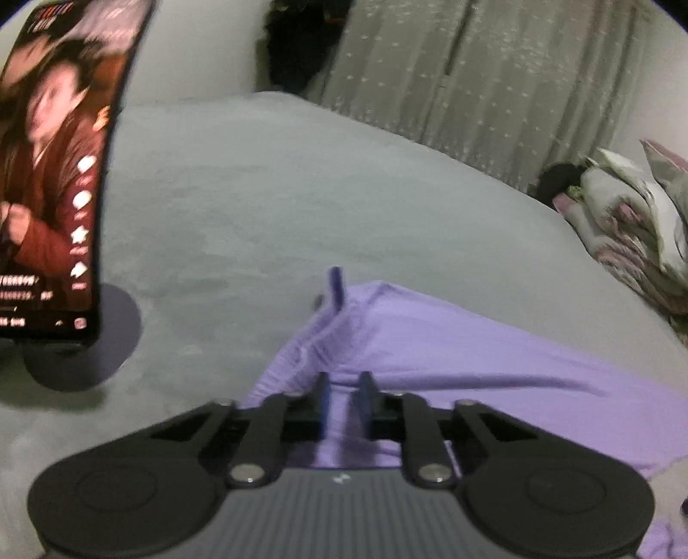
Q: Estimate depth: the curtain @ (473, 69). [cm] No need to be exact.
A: 162 cm
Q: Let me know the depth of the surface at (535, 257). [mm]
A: 478 mm
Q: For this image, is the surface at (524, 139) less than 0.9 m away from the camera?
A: No
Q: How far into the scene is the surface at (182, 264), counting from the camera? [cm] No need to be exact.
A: 21 cm
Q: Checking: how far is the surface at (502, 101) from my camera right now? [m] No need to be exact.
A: 1.68 m
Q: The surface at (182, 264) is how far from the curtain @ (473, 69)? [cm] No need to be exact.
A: 232 cm
